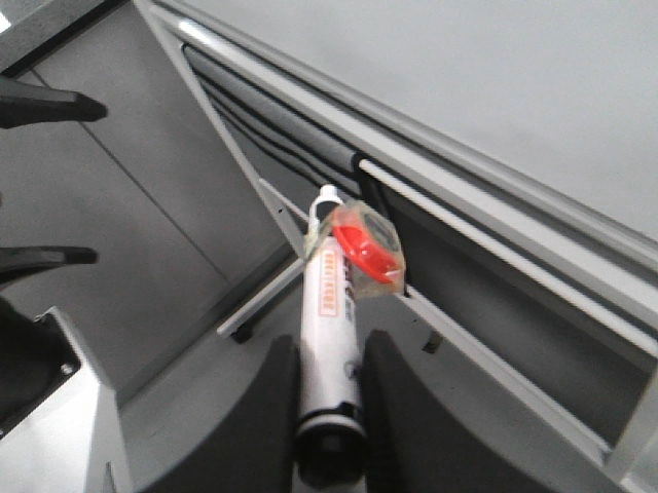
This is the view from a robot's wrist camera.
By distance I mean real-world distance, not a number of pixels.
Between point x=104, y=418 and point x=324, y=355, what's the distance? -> 388 mm
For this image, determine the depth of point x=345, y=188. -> 578 mm
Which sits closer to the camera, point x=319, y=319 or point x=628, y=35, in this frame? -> Point x=319, y=319
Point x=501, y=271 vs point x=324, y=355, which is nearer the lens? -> Point x=324, y=355
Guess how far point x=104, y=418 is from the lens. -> 423 mm
